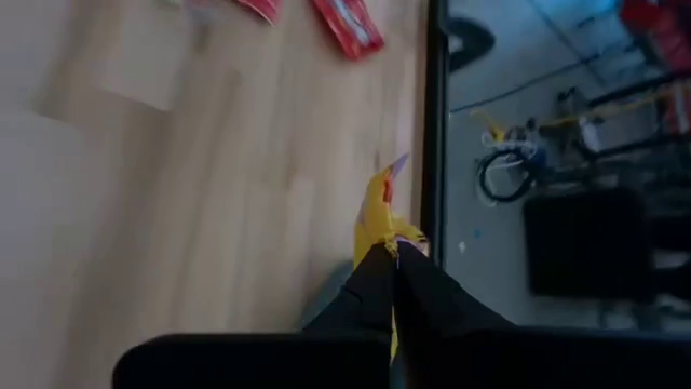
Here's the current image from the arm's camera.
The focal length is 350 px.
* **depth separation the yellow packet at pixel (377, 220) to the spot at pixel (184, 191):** 11.6cm
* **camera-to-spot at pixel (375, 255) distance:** 9.4cm
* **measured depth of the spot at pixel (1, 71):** 18.4cm
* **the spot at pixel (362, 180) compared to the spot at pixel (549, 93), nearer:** The spot at pixel (362, 180)
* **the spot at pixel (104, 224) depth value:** 20.2cm
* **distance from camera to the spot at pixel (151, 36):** 23.3cm
